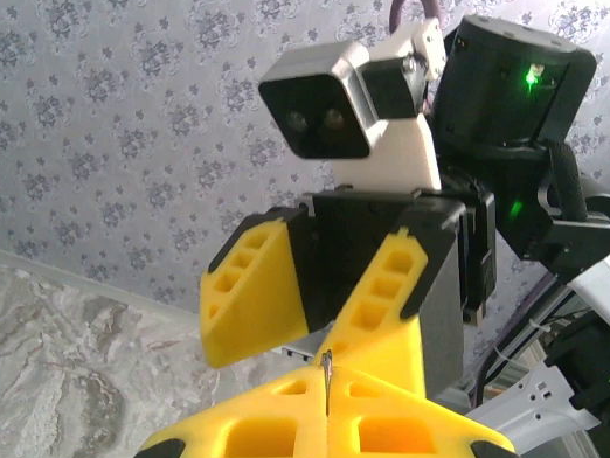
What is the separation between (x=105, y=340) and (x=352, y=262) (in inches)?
21.78

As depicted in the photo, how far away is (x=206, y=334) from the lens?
0.169m

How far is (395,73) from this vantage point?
6.31 inches

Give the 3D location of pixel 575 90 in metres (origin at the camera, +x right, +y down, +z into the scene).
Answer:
(0.140, -0.072, 0.230)

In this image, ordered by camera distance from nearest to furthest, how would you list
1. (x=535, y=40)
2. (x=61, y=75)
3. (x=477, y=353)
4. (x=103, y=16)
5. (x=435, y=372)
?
(x=435, y=372) → (x=535, y=40) → (x=103, y=16) → (x=61, y=75) → (x=477, y=353)

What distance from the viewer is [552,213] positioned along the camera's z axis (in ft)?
0.834

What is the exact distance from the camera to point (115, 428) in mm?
566

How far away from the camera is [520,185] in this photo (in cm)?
26.4

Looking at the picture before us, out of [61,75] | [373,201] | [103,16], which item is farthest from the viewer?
[61,75]

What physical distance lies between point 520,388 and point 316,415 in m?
0.458

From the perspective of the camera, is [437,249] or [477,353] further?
[477,353]

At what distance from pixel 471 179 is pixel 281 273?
116mm

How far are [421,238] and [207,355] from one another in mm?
89

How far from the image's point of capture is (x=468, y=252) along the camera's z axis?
7.34 inches

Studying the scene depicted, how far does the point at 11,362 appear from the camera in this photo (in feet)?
1.889

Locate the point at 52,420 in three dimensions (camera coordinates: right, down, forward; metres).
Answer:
(-0.296, 0.223, 0.544)

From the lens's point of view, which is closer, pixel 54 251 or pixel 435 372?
pixel 435 372

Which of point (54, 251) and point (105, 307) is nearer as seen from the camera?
point (105, 307)

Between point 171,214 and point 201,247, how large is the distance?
0.241 ft

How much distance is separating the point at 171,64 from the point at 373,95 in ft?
1.639

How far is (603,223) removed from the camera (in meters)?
0.261

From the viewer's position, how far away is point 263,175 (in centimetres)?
68.0

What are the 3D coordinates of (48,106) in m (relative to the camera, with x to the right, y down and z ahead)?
(-0.351, -0.167, 0.632)
